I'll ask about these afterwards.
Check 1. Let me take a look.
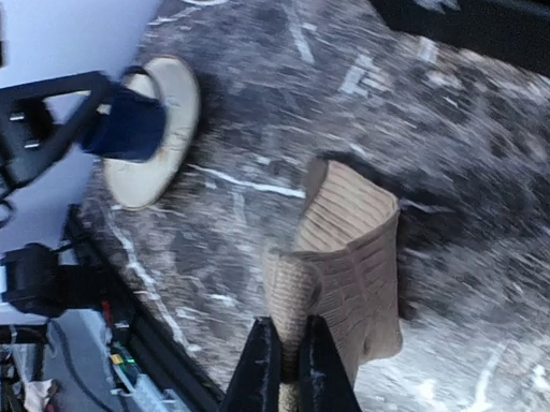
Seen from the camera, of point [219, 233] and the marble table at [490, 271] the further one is point [219, 233].
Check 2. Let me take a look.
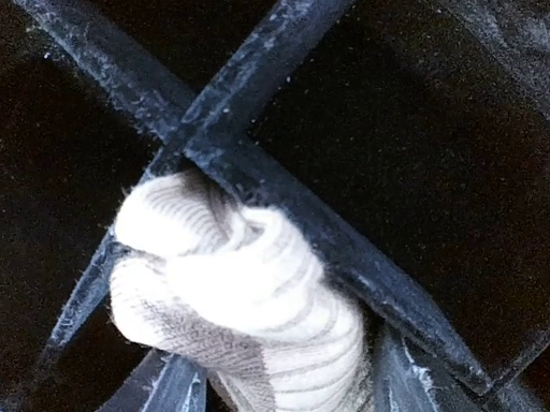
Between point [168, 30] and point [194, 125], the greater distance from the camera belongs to point [168, 30].
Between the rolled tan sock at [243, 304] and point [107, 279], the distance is 1.3 inches.
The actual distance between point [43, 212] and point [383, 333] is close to 5.1 inches.
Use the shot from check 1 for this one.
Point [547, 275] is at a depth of 7.2 inches.
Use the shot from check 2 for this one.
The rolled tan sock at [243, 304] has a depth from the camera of 2.3 inches.
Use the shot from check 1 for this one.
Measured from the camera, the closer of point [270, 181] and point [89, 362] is point [270, 181].
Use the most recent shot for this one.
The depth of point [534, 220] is 3.6 inches.
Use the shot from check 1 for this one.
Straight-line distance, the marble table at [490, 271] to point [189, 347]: 11.7 inches.
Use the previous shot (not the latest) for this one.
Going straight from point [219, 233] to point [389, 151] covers 7.2 inches.
